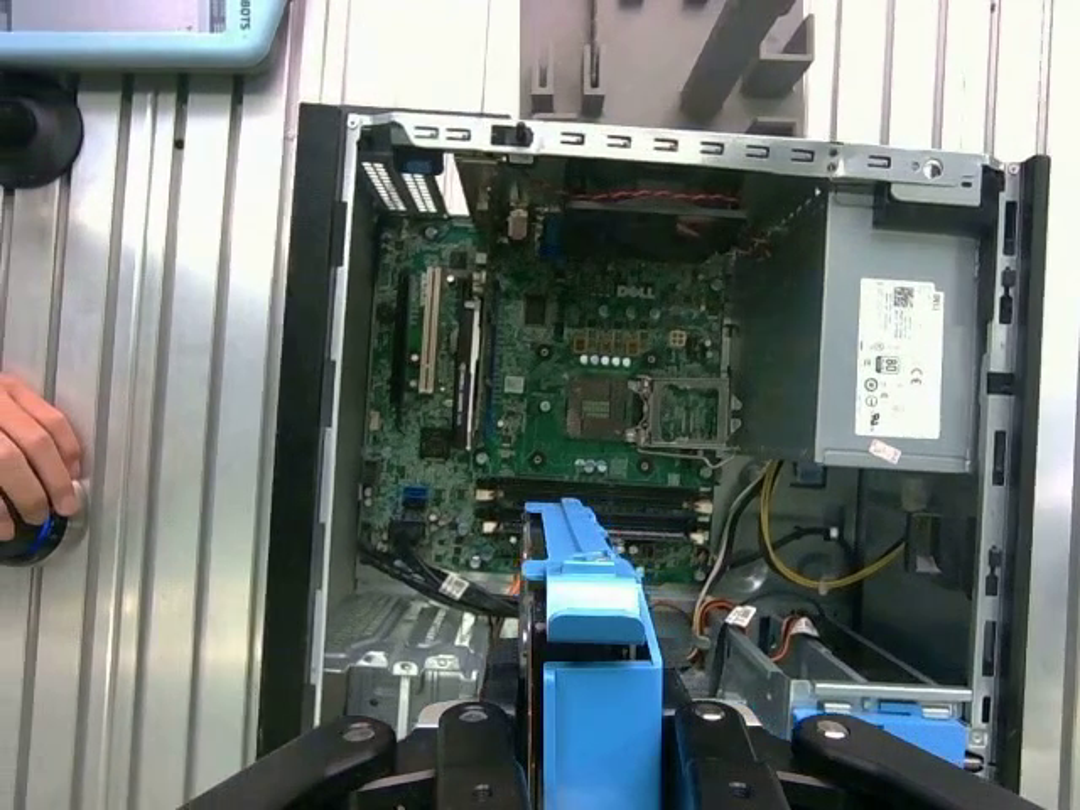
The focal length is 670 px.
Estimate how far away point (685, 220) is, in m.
0.345
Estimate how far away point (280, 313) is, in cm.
48.8
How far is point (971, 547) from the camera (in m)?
0.323
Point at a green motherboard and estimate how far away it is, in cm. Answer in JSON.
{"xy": [534, 375], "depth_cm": 46.6}
